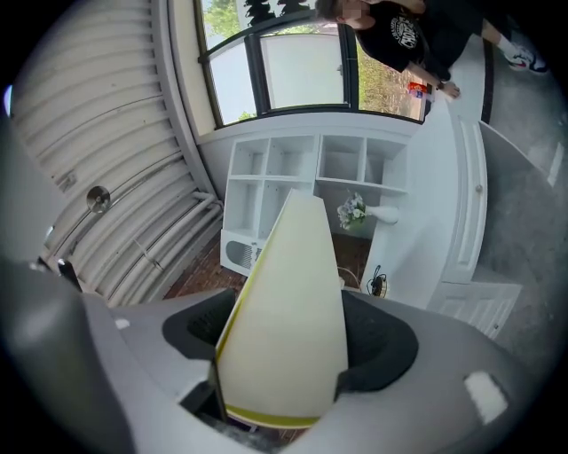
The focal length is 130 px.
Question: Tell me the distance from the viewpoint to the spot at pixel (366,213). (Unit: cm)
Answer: approx. 68.0 centimetres

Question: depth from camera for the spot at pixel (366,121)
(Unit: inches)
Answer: approx. 25.7 inches

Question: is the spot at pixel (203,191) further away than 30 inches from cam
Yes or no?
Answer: yes

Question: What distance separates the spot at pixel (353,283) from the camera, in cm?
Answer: approx. 94.0 centimetres

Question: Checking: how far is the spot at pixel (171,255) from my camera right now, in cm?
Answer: approx. 104.8 centimetres

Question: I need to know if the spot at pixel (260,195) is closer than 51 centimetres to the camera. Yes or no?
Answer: no

